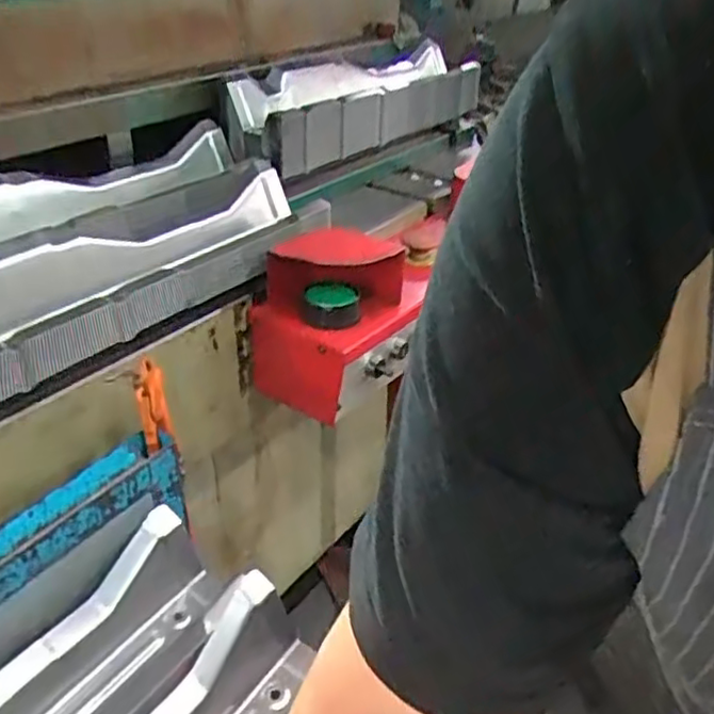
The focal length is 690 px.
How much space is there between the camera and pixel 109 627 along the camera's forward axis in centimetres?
64.8

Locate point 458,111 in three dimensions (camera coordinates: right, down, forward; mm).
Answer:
(215, -520, 1468)

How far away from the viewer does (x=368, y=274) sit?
2.943 feet

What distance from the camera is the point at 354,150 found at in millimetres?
1192

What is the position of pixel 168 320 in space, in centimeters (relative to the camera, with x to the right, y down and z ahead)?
(-20.8, -4.1, 76.5)

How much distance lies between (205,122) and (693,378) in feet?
3.210

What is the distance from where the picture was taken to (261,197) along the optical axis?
3.217 ft

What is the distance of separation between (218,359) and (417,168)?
0.674 meters

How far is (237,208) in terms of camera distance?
3.052 feet

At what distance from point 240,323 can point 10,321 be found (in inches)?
10.30

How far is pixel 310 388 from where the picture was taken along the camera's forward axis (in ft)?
2.814

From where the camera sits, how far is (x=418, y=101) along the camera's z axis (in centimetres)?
132.6

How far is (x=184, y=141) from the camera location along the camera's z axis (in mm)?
996

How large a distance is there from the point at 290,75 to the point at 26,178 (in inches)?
20.33

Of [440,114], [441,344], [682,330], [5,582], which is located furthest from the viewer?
[440,114]

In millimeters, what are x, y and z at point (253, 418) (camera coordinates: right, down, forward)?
(-151, 89, 1005)

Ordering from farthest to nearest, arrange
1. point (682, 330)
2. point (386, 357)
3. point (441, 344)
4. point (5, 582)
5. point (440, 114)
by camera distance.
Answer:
1. point (440, 114)
2. point (386, 357)
3. point (5, 582)
4. point (441, 344)
5. point (682, 330)

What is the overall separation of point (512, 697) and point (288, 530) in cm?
115.9

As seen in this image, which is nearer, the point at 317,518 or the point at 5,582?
the point at 5,582

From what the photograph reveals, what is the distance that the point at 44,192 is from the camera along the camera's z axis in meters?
0.905

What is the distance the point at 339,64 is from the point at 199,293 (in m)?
0.728

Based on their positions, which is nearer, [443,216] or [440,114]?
[443,216]

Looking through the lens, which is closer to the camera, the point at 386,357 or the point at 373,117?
the point at 386,357
